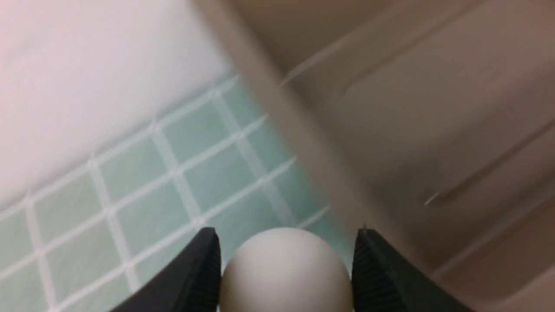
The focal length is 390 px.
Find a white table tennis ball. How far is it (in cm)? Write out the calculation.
Position in the image: (286, 274)
Endpoints: (224, 269), (346, 269)
Size in the image = 346 − 224 = 122 px
Actual size ≈ 3.4 cm
Depth = focal length × actual size / size in the image = 390 × 3.4 / 122 = 10.9 cm
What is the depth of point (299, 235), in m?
0.113
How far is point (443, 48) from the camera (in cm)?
24.6
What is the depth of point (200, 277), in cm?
9.2
